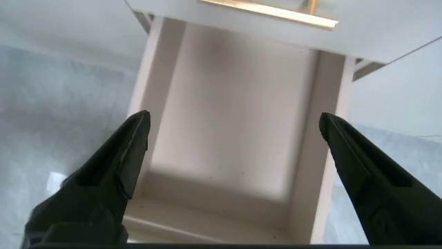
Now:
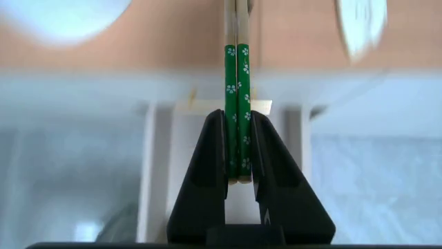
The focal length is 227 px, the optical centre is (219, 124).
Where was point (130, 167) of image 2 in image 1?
[117, 115]
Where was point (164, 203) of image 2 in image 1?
[151, 150]
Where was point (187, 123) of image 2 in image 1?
[195, 64]
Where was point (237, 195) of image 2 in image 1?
[239, 158]
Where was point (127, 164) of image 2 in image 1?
[114, 112]
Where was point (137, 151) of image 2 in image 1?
[128, 99]
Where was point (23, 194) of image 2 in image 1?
out of view
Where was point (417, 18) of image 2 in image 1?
out of view
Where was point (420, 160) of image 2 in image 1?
[430, 167]
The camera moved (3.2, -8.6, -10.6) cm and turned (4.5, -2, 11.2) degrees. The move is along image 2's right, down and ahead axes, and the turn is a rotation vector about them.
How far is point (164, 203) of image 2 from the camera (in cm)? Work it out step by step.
Match in image 1: (151, 150)
Lens distortion: small
With the camera's turn undone = (151, 150) rotated by (-4.5, 2, -11.2) degrees = (167, 180)
Shift in y = 180 - 203 = -23 px
Pixels from centre = 180 - 124 = 56 px
Depth = (focal length * move down - pixels from centre * move ahead) / shift = (227 * (-8.6) - 56 * (-10.6)) / (-23) = (-1952.2 - (-593.6)) / (-23) = -1358.6 / (-23) = 59.1 cm
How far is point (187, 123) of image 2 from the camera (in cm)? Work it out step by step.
Match in image 1: (195, 64)
Lens distortion: small
With the camera's turn undone = (195, 64) rotated by (-4.5, 2, -11.2) degrees = (194, 88)
Shift in y = 88 - 123 = -35 px
Pixels from centre = 88 - 124 = -36 px
Depth = (focal length * move down - pixels from centre * move ahead) / shift = (227 * (-8.6) - (-36) * (-10.6)) / (-35) = (-1952.2 - 381.6) / (-35) = -2333.8 / (-35) = 66.7 cm
